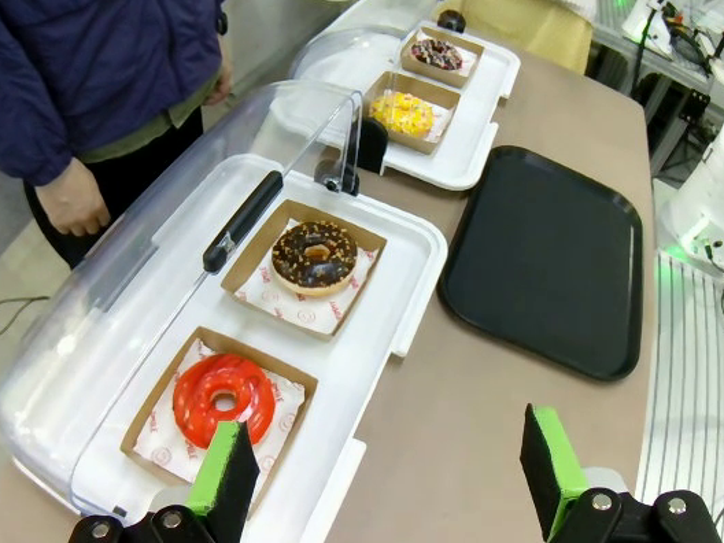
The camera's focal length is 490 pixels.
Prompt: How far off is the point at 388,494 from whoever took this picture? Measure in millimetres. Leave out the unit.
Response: 417

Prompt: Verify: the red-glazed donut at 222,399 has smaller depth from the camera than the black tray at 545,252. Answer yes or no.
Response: yes

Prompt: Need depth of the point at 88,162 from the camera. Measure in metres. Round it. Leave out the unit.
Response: 0.58

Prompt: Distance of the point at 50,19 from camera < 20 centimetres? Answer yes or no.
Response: no

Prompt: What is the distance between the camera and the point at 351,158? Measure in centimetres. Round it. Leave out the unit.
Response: 54

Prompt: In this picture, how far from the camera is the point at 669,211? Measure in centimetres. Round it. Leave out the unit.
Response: 92

